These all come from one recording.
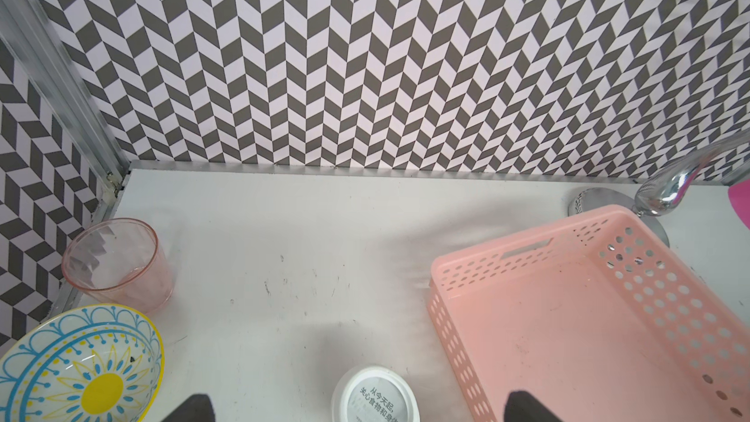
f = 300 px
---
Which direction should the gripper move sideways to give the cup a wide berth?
right
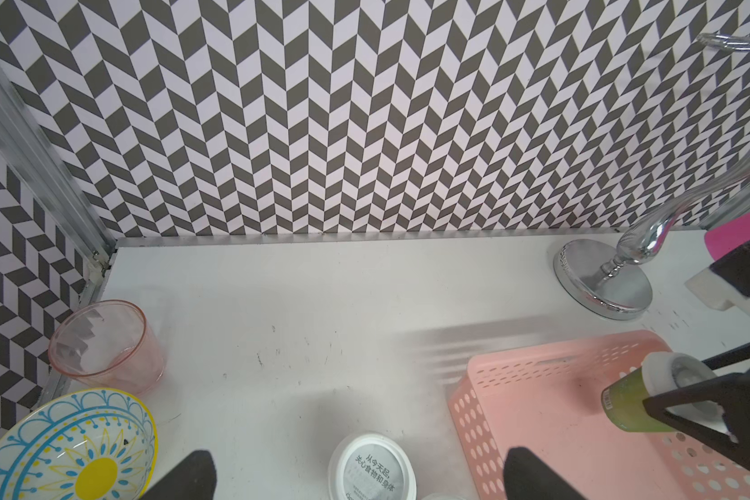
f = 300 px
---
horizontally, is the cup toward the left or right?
left
